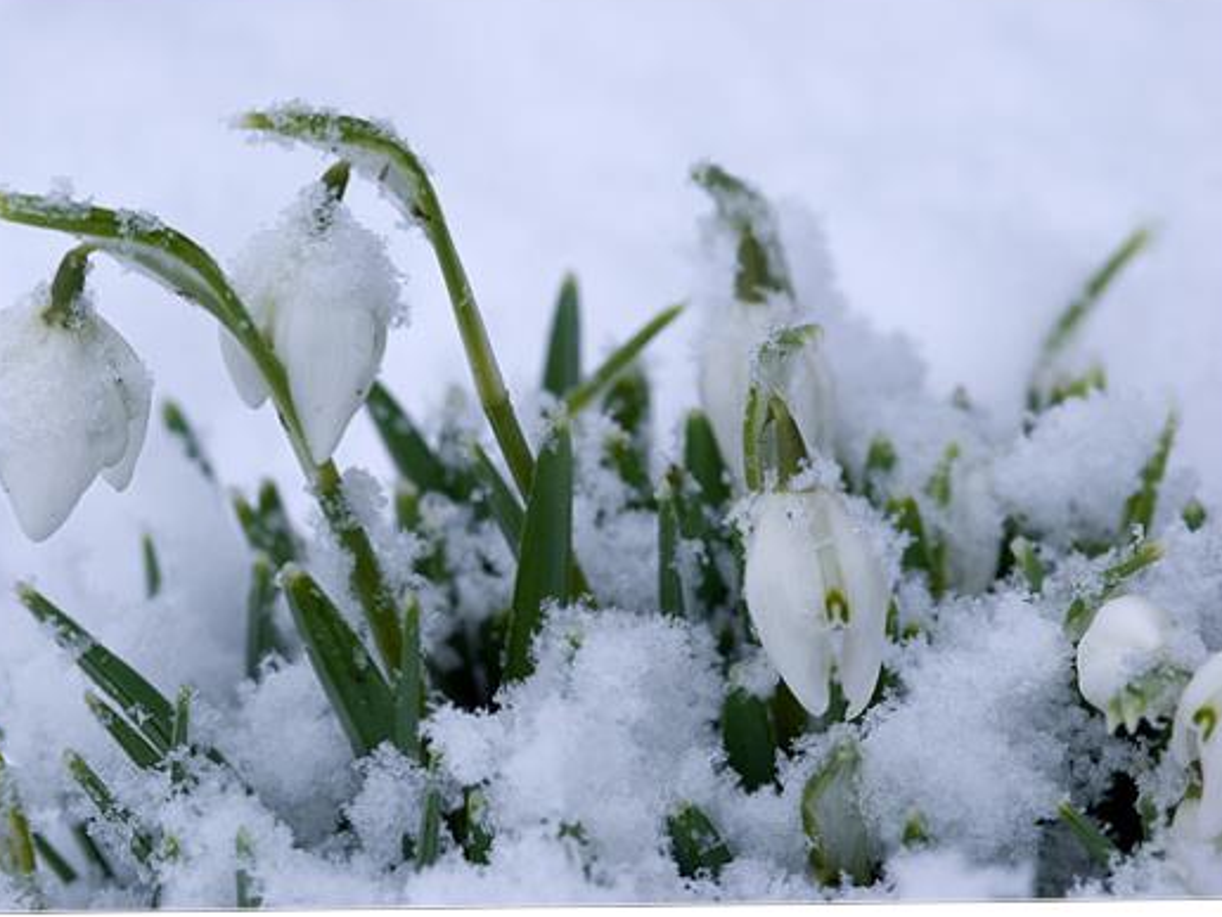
please estimate depth for the white petal located at column 789, row 598
Use a full sentence. -> The white petal located at column 789, row 598 has a depth from the camera of 32.6 centimetres.
Depth estimate for the green leaf located at column 543, row 550, please. Use a full sentence. -> In camera coordinates, the green leaf located at column 543, row 550 has a depth of 35.6 centimetres.
Give me the range from the camera to the green stem located at column 361, row 562. Use a full sentence. -> The green stem located at column 361, row 562 has a depth from the camera of 35.7 centimetres.
camera to point column 827, row 603 distance pls
Use a full sentence. -> From the viewpoint of this photo, point column 827, row 603 is 32.5 centimetres away.
